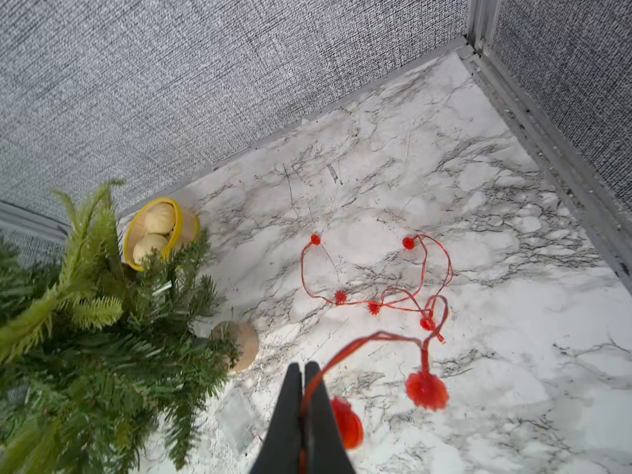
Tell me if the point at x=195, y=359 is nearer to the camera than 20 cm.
No

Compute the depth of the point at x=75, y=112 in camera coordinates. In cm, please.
50.2 cm

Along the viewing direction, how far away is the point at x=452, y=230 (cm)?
42.4 cm

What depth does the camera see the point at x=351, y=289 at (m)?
0.446 m

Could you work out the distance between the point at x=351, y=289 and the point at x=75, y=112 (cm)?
62.9 cm

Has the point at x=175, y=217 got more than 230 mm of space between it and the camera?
Yes

